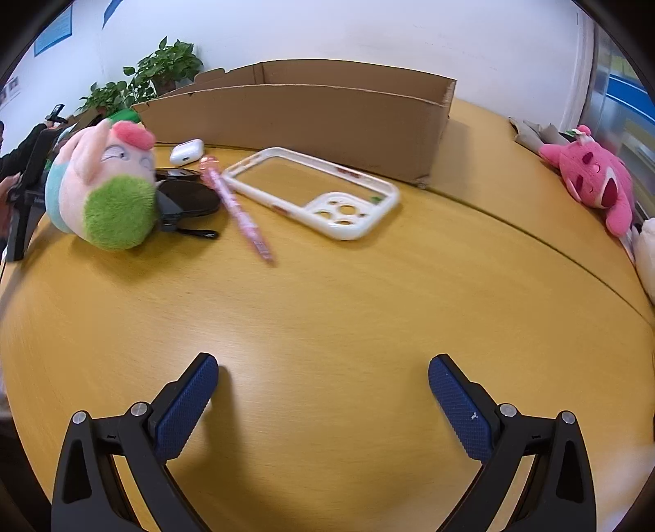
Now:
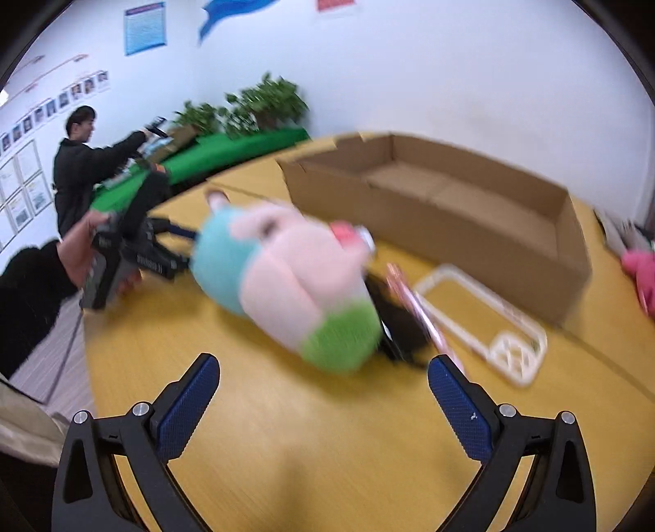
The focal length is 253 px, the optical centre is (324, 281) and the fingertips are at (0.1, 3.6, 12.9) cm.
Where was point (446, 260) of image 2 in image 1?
[278, 144]
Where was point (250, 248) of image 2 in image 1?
[61, 167]
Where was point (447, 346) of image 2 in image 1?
[244, 212]
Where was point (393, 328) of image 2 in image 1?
[182, 204]
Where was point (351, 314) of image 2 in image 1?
[108, 185]
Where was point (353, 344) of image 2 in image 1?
[117, 214]
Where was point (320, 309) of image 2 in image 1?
[88, 190]
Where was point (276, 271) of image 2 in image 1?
[68, 174]
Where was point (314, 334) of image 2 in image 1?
[83, 211]
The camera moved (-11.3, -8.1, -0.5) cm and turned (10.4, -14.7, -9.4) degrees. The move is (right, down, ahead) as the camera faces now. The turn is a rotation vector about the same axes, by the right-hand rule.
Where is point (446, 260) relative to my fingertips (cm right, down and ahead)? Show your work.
Same point in image 1: (278, 144)
Lens distortion: too large to triangulate
Depth ≈ 25.4 cm
Right of the camera ≈ 13.4 cm
Down from the camera ≈ -2.4 cm
Offset = (right, down, depth) − fingertips = (13.4, -2.4, 25.4) − (0.1, 3.6, 12.9) = (13.3, -6.0, 12.5) cm
Is that point where the fingertips would close? no
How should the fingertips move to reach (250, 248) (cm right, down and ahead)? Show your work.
Same point in image 1: (61, 167)
Lens distortion: too large to triangulate
Depth ≈ 17.1 cm
Right of the camera ≈ -5.2 cm
Down from the camera ≈ -2.3 cm
Offset = (right, down, depth) − fingertips = (-5.2, -2.3, 17.1) − (0.1, 3.6, 12.9) = (-5.3, -5.9, 4.2) cm
Is that point where the fingertips would close? no
